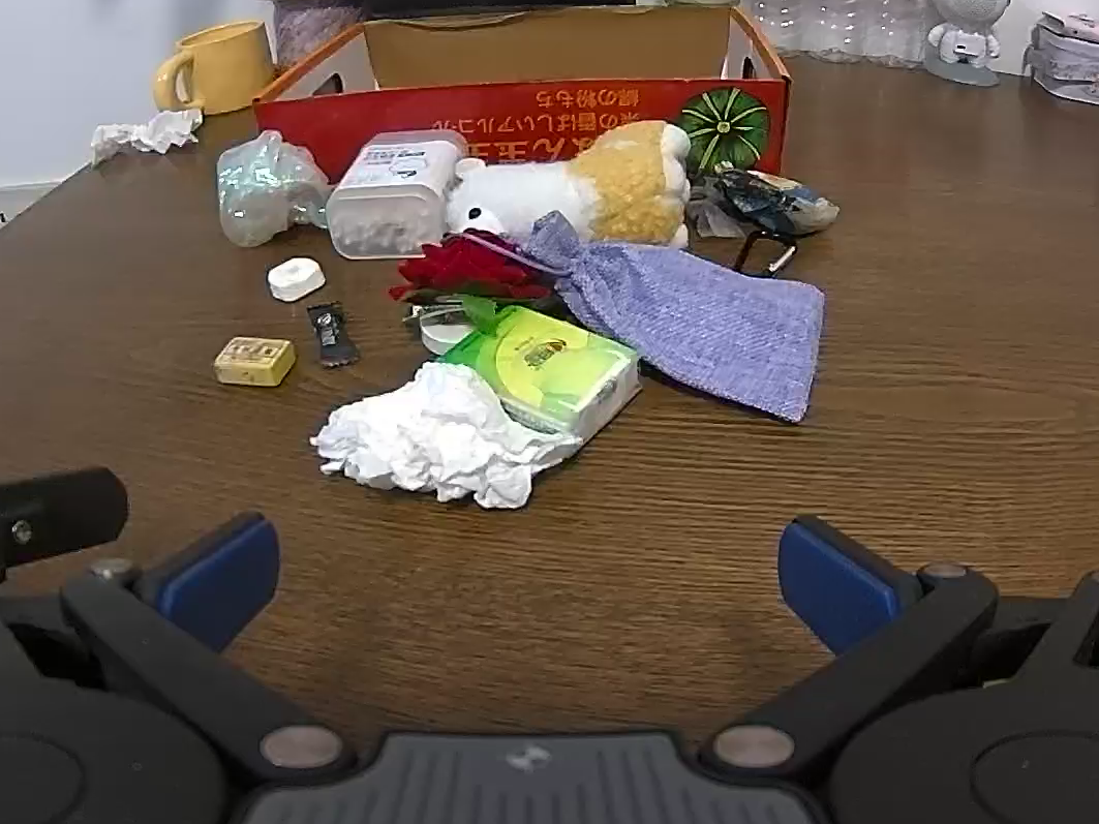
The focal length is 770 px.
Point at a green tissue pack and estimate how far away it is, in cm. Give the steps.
Pixel: (550, 363)
Edge pixels: (464, 339), (623, 405)
Span in the image = √((623 − 464)² + (405 − 339)²) = 172 px
Physical span ≈ 6.8 cm
Depth = focal length × physical span ÷ span in the image = 770 × 6.8 ÷ 172 = 30.4 cm
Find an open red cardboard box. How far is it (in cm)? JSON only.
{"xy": [529, 110], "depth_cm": 43.6}
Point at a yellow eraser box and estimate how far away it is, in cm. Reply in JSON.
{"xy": [255, 363], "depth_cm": 32.3}
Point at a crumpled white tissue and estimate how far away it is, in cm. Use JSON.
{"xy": [437, 436], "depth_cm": 25.3}
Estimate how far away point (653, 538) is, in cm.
24.5
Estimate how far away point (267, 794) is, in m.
0.049
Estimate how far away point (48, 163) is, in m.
1.050
